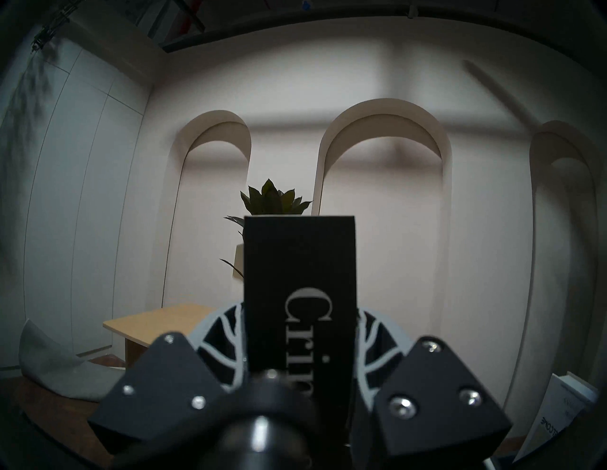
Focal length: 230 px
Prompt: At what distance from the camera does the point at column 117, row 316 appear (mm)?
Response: Its depth is about 1802 mm.

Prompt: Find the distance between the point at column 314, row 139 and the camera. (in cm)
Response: It's about 146.7 cm away.

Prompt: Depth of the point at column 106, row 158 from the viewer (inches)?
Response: 64.8 in from the camera.

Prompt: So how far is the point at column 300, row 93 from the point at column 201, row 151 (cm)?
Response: The distance is about 98.7 cm.

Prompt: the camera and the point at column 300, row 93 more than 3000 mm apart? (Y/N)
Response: N

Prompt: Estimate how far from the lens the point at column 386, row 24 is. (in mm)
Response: 1414 mm, roughly.

